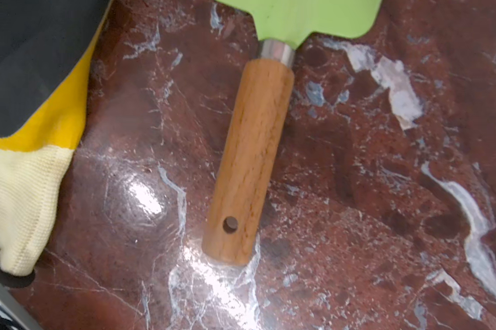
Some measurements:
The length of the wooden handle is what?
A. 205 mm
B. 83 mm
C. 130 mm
B.
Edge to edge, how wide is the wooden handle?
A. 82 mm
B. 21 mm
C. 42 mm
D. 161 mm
B.
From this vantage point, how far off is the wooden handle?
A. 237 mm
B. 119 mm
B.
